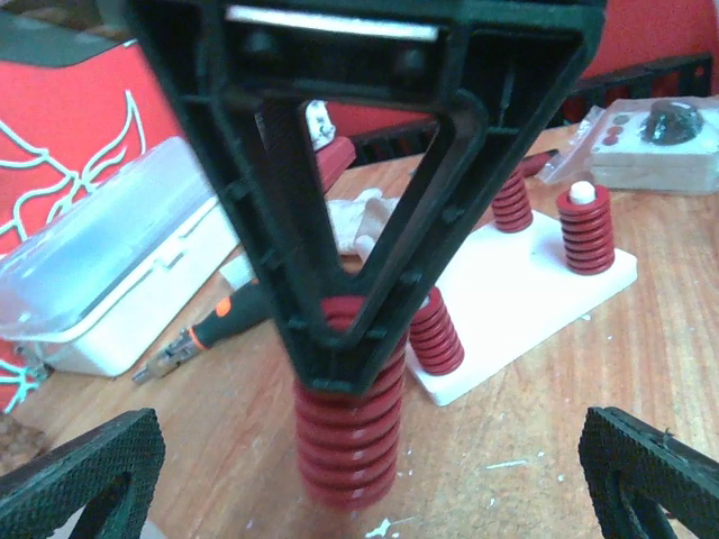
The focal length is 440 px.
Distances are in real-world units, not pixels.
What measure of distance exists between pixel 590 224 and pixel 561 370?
8.9 cm

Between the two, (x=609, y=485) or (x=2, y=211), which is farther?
(x=2, y=211)

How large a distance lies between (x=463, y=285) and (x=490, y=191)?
10.40 inches

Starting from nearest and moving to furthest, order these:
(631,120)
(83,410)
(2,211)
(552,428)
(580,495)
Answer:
(580,495) < (552,428) < (631,120) < (83,410) < (2,211)

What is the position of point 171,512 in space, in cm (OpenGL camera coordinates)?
(-13.0, -15.8, -28.8)

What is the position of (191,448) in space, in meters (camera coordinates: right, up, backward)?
(-0.132, -0.131, -0.327)

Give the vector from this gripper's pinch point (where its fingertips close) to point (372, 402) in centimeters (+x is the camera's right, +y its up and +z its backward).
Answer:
(0.1, 0.4, -0.7)

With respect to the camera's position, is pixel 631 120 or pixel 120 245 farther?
pixel 120 245

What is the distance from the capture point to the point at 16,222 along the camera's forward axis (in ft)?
1.725

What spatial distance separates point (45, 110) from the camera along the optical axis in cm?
55.4

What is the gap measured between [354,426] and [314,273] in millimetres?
41

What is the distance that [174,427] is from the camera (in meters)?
0.353

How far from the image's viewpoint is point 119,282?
17.16 inches

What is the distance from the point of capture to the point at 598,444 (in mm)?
88

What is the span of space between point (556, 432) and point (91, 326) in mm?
402

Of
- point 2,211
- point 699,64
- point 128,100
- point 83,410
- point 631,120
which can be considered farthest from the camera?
point 128,100

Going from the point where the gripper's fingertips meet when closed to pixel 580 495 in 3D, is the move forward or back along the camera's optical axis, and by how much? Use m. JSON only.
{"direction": "forward", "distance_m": 0.107}

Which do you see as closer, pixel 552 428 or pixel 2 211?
pixel 552 428

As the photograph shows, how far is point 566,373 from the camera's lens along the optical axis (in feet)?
0.834

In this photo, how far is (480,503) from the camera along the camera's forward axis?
21.8 centimetres

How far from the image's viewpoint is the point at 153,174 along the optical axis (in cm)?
48.9

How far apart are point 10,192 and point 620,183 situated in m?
0.660

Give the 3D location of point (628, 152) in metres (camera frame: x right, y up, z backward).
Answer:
(0.202, 0.095, -0.335)

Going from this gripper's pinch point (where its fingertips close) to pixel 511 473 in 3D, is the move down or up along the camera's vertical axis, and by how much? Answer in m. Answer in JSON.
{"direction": "down", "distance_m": 0.068}

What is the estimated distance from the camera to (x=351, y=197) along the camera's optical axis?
0.563 meters

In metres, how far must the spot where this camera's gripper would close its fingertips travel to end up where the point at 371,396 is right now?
0.008

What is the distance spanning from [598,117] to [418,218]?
0.401 metres
